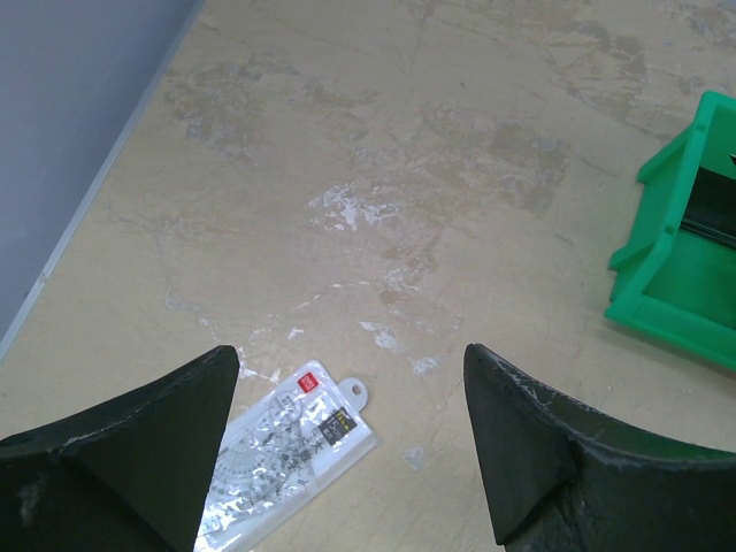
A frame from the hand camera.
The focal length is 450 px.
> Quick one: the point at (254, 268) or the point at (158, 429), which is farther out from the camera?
The point at (254, 268) is the farther one.
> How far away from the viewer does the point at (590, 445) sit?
It's roughly 0.068 metres from the lens.
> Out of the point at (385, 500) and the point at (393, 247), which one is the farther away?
The more distant is the point at (393, 247).
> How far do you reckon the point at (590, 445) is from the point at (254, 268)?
About 0.339 metres.
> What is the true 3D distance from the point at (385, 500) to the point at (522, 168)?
I get 0.301 metres.
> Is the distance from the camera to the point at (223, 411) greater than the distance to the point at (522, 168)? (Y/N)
N
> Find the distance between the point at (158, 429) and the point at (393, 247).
Just about 0.303 metres.
